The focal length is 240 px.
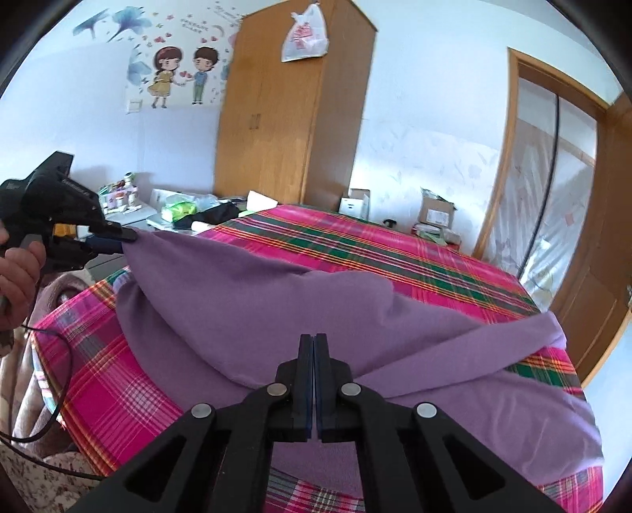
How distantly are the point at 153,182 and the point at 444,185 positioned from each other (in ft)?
6.081

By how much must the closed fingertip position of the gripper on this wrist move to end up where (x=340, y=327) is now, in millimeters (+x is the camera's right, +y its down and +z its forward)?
(25, 12, 99)

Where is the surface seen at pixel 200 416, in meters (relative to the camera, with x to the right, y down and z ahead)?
(-0.035, 0.044, 0.061)

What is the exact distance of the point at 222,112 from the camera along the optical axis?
52.95 inches

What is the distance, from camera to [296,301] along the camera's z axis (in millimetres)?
252

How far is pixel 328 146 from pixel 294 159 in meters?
0.230

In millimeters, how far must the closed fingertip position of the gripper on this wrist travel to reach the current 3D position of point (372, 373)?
95

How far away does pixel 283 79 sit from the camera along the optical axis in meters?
1.019

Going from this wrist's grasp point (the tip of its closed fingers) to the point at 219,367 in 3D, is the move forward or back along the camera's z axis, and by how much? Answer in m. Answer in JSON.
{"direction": "forward", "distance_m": 0.054}

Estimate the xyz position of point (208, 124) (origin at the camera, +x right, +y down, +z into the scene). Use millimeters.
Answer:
(-744, -1085, 1360)

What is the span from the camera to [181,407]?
0.149 meters

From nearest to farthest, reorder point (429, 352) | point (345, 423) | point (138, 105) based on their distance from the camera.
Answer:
point (345, 423) → point (429, 352) → point (138, 105)

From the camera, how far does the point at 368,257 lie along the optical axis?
46.0 cm

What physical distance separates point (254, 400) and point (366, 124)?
69.94 inches

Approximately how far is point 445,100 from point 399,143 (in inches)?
18.01

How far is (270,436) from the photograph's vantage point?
64 millimetres

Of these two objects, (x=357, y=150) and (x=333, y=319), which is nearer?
(x=333, y=319)

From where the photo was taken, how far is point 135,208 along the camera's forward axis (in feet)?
2.974

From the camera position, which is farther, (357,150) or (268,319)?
(357,150)

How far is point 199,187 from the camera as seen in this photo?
156.6 centimetres

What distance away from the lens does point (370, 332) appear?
0.223 metres

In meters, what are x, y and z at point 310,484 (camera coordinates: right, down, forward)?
(-0.002, 0.140, 0.118)

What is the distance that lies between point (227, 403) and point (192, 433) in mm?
123

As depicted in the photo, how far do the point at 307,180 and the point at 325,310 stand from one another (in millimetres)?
1124

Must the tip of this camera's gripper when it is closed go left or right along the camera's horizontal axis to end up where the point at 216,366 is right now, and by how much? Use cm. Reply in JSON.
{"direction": "left", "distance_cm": 8.3}

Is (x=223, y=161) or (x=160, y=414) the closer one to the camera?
(x=160, y=414)

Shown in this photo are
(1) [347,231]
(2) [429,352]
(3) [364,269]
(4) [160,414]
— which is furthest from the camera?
(1) [347,231]
